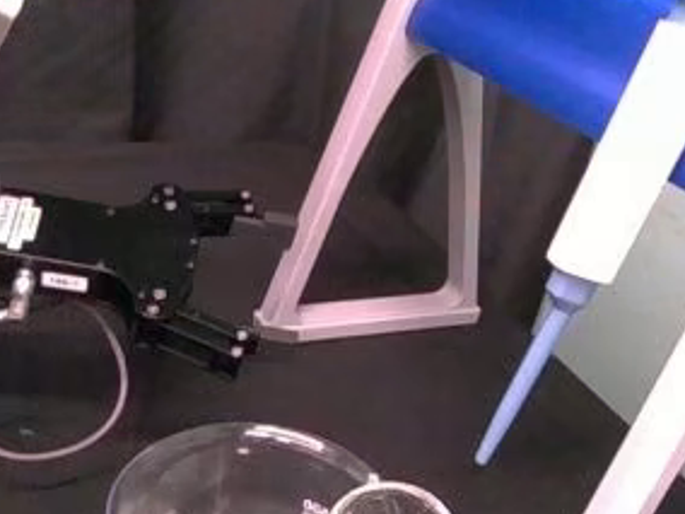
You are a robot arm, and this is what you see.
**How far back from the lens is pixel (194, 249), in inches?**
18.0 in.

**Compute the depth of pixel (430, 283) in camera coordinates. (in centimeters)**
Its depth is about 73.7 cm.

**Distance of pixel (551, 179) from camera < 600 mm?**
No

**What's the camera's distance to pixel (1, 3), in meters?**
I'd estimate 0.331 m.

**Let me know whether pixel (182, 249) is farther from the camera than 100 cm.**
No

